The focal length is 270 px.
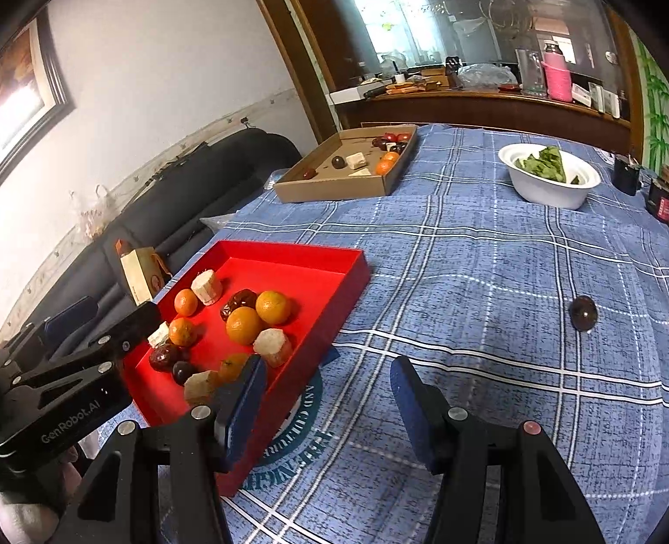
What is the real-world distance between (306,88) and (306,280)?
135.5 centimetres

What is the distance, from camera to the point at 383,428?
149mm

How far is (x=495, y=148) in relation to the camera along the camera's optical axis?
1.376ft

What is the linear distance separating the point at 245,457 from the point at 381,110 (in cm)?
111.4

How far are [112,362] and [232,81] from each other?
5.410 ft

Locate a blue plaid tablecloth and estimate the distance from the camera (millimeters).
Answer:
[484,269], 219 millimeters

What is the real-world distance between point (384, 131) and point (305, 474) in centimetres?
64.5

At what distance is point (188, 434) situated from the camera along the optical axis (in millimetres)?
57

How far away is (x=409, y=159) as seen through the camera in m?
0.47

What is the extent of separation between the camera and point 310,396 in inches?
7.24

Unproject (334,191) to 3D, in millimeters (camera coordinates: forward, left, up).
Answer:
(400, -1, 124)

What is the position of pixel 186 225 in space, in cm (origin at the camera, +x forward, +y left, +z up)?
(103.2, 64.2, 21.2)

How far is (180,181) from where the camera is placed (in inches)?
40.49

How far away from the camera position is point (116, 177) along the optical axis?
0.93m

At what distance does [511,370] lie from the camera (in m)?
0.15

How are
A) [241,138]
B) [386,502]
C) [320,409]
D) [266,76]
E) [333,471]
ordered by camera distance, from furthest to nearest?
1. [266,76]
2. [241,138]
3. [320,409]
4. [333,471]
5. [386,502]

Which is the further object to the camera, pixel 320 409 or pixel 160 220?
pixel 160 220

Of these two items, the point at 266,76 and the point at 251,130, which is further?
the point at 266,76
